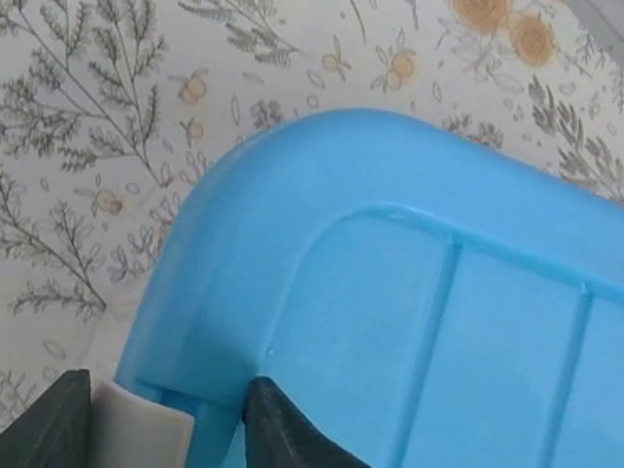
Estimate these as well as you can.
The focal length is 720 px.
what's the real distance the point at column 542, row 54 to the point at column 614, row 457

11.7 in

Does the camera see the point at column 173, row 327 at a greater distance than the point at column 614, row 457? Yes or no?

no

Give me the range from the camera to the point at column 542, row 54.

17.4 in

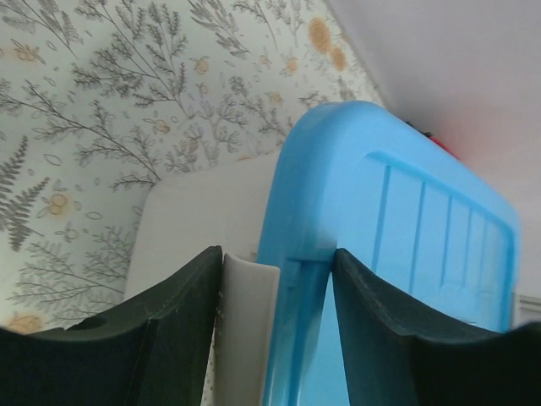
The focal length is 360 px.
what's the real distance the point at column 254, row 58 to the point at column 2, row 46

8.0 in

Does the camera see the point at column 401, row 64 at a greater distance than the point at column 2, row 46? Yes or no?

yes

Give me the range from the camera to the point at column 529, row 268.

31.0 in

